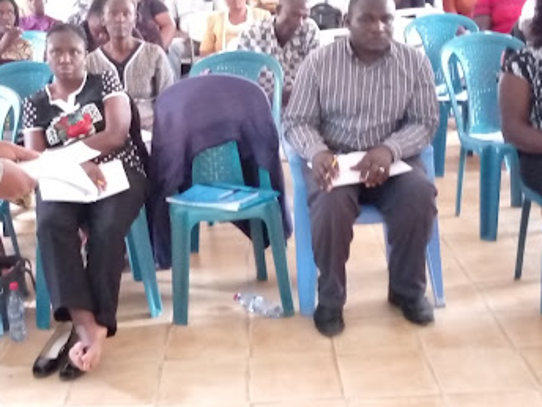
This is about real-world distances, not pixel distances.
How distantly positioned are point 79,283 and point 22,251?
1.25 m

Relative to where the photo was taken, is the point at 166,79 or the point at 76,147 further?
the point at 166,79

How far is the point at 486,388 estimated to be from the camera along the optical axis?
8.47ft

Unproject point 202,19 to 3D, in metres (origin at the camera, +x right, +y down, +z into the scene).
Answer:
(-0.47, -1.25, 5.77)

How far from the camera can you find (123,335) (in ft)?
9.91

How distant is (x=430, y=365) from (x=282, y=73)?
1.82 m

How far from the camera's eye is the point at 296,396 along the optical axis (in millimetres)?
2572

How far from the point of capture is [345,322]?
120 inches

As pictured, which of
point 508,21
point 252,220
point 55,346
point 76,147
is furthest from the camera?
point 508,21

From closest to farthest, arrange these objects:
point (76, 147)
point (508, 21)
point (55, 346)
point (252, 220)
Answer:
point (76, 147) → point (55, 346) → point (252, 220) → point (508, 21)

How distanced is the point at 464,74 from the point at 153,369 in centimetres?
208

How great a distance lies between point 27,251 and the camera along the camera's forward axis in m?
3.93

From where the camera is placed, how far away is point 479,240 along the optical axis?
3784 millimetres

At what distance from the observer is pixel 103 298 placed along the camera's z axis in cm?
283

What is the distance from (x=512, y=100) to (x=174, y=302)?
1.37 m

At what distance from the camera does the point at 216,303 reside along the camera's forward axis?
326cm

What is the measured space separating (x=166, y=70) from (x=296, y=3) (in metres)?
0.95

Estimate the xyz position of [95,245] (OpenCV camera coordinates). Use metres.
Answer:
(-0.59, 0.14, 2.86)

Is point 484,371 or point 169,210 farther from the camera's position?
point 169,210

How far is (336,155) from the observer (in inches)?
119

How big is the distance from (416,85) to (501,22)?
2625 millimetres

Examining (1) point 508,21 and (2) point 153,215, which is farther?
(1) point 508,21

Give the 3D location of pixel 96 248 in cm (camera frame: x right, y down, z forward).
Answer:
(-58, 15, 285)
